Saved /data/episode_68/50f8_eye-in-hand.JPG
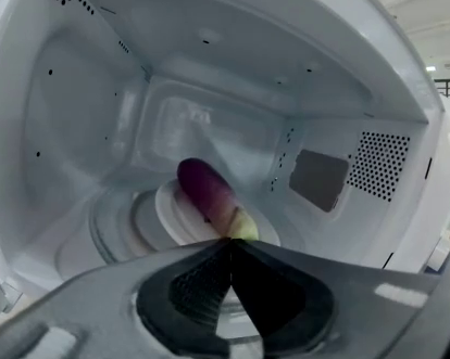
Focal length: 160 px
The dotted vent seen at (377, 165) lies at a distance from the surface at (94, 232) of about 26 centimetres.
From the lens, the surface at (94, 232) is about 11 centimetres away.
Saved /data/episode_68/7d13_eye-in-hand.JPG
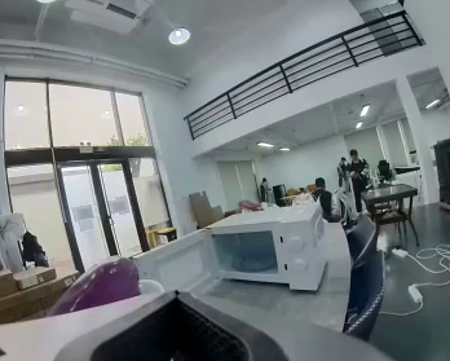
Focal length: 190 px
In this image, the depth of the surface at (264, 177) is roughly 698 centimetres.
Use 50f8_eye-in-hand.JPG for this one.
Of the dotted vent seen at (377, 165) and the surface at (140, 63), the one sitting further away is the surface at (140, 63).
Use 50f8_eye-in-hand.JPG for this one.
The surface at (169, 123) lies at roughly 29 centimetres from the camera.
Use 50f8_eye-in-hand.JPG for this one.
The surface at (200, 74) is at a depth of 23 centimetres.
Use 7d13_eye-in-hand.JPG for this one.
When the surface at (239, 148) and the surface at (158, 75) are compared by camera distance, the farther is the surface at (239, 148).
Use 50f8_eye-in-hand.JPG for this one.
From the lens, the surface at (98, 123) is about 17 centimetres away.
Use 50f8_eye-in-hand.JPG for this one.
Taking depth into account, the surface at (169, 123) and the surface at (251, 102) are 16 centimetres apart.
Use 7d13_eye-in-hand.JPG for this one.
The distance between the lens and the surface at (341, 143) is 562 centimetres.
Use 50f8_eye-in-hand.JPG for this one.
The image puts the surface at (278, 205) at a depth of 29 centimetres.
